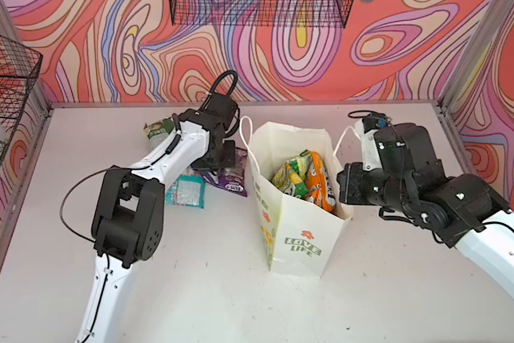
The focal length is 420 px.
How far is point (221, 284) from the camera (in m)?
0.896
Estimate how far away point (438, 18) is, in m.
1.073
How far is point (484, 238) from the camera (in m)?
0.472
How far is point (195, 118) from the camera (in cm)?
78.6
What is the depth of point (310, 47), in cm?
114.4
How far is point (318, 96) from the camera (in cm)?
127.1
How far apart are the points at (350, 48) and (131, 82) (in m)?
0.623
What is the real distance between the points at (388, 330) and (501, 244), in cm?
45.0
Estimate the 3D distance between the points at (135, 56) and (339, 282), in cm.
77.3
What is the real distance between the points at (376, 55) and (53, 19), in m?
0.859
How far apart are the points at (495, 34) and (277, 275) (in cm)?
81.8
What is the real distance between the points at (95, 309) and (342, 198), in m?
0.416
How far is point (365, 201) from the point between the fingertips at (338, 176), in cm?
10.5
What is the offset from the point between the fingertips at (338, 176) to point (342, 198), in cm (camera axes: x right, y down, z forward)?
-2.0, 2.8, -10.2
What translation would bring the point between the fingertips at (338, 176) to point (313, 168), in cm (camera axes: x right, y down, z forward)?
-2.4, -0.8, 10.7
